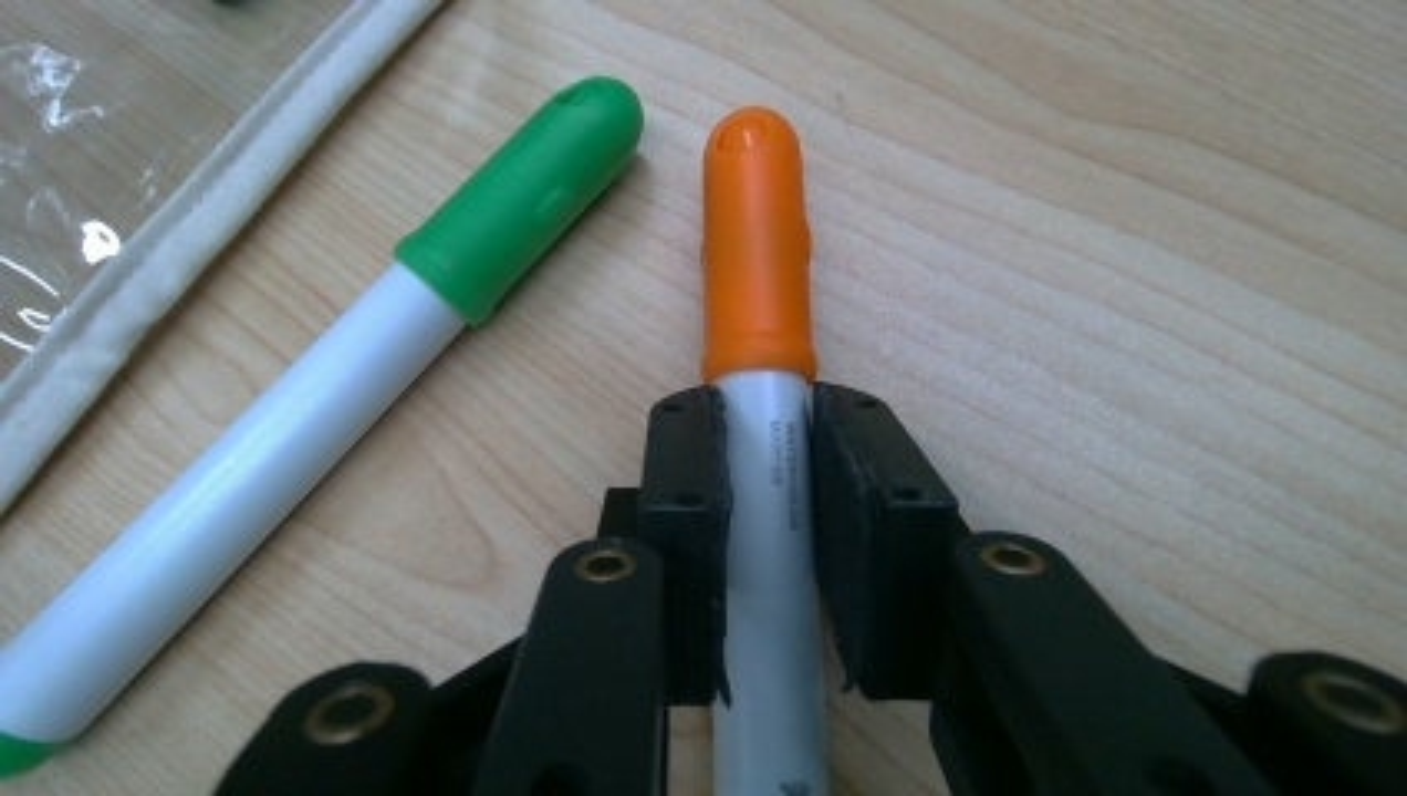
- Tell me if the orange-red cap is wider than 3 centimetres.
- No
